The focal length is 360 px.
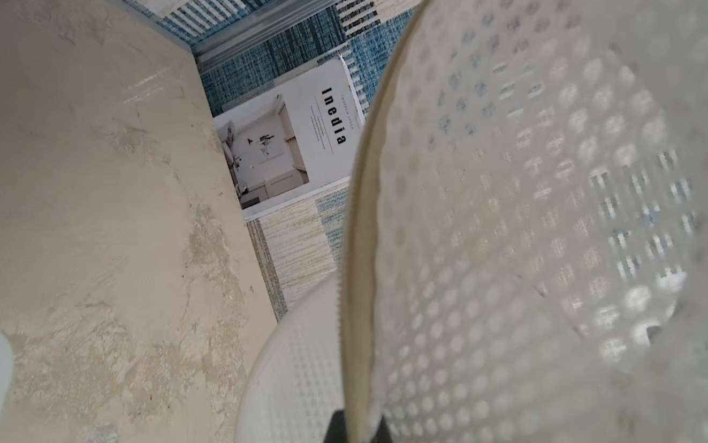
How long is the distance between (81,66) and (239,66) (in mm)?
293

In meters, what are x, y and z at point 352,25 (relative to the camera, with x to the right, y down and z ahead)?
(-0.002, -0.300, 0.591)

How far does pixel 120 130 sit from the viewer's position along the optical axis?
0.393m

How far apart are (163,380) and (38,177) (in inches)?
7.66

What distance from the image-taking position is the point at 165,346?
358mm

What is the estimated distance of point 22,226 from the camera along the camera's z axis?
0.271 metres

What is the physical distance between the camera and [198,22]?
0.581 metres

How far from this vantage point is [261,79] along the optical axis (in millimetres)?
628

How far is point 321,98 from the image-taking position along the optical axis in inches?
23.07

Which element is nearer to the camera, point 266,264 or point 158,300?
point 158,300

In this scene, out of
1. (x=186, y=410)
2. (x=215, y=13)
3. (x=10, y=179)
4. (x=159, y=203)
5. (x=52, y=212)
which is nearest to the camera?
(x=10, y=179)

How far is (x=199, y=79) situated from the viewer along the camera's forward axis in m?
0.588

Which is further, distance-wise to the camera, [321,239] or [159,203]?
[321,239]

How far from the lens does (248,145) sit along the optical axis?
61.8 cm

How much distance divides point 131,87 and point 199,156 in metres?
0.113

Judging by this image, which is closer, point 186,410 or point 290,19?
point 186,410

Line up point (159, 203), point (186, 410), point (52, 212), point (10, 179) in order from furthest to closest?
point (159, 203)
point (186, 410)
point (52, 212)
point (10, 179)

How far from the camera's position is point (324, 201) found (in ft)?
2.028

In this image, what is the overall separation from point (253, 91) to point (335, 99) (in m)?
0.155

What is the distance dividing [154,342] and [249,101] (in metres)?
0.400

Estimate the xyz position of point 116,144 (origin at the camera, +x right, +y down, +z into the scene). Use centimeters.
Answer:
(-24.9, -7.6, 38.3)

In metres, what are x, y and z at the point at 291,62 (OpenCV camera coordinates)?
(-0.106, -0.253, 0.616)

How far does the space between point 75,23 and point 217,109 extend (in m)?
0.268
